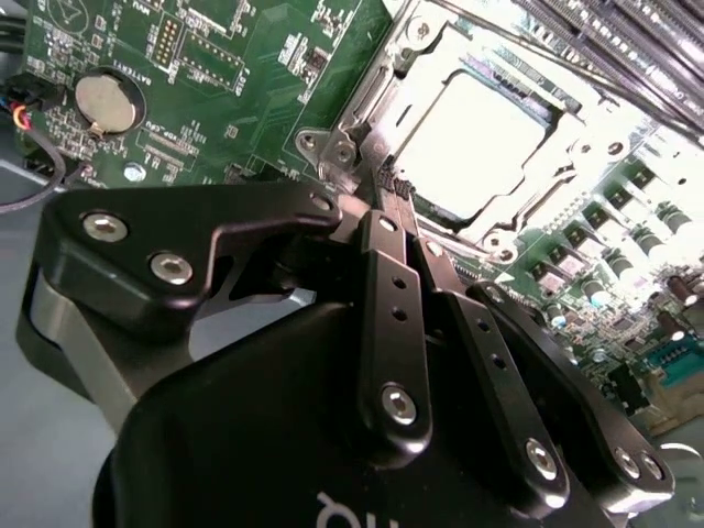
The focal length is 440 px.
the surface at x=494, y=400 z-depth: 79 millimetres
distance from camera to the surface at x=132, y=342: 71 millimetres
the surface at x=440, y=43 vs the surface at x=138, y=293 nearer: the surface at x=138, y=293
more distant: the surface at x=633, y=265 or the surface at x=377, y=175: the surface at x=633, y=265
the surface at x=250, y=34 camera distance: 137 millimetres
